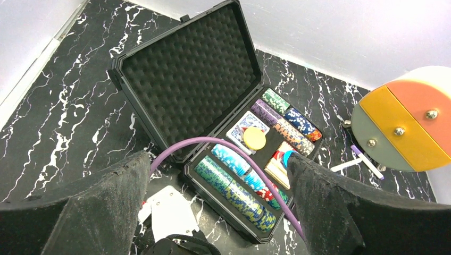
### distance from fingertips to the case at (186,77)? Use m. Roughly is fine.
0.33 meters

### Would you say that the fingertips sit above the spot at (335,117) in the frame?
no

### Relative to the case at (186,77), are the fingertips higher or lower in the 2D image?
lower

